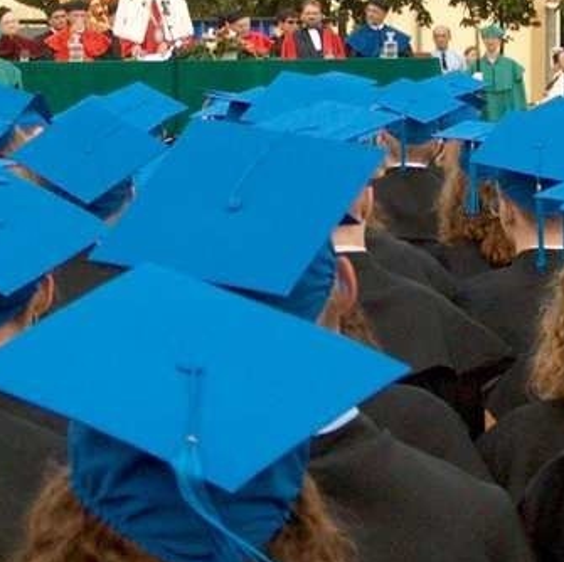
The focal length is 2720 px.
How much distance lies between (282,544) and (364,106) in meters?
5.49

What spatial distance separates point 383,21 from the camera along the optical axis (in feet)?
91.9

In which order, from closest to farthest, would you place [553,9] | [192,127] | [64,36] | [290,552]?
1. [290,552]
2. [192,127]
3. [64,36]
4. [553,9]

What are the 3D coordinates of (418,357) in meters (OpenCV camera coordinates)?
(0.33, 0.19, 6.62)

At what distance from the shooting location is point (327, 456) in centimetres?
422

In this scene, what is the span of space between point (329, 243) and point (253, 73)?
19379 millimetres

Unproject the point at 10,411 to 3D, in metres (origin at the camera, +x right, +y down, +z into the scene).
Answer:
(-0.52, 0.25, 5.21)

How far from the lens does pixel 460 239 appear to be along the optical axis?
9378 mm

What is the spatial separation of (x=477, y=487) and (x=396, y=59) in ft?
69.2

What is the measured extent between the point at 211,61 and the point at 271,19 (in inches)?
600

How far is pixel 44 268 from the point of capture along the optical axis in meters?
5.54

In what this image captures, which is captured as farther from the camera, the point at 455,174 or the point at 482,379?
the point at 455,174

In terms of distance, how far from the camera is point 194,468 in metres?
3.03

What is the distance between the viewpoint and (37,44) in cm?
2604

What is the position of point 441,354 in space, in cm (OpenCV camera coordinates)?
(39, 18, 665)

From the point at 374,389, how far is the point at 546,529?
4.35 ft

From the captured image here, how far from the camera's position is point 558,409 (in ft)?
17.3

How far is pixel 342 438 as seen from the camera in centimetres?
424

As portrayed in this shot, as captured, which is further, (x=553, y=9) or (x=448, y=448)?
(x=553, y=9)

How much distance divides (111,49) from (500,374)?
68.3ft

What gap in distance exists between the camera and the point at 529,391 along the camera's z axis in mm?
6061

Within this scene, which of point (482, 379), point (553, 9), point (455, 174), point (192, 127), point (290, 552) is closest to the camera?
point (290, 552)

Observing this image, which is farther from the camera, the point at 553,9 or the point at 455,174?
the point at 553,9
